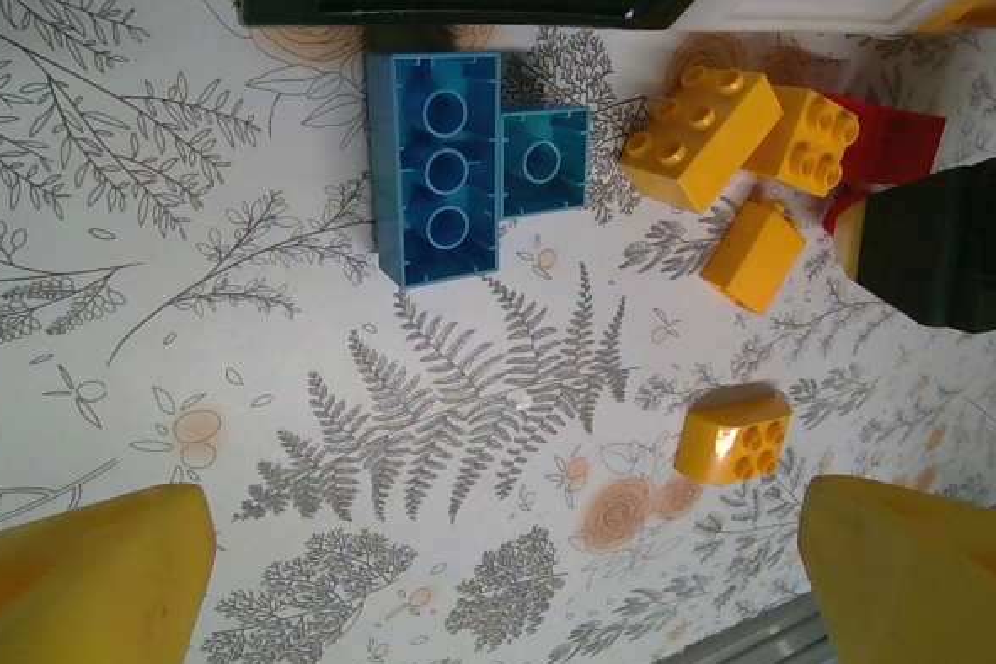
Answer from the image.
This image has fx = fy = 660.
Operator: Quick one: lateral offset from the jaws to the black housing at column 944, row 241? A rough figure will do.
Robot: 16 centimeters right
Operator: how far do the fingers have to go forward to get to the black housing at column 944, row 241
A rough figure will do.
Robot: around 15 centimeters
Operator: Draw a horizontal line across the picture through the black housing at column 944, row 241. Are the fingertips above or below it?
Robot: below
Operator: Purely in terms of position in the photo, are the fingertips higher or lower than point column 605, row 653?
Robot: higher
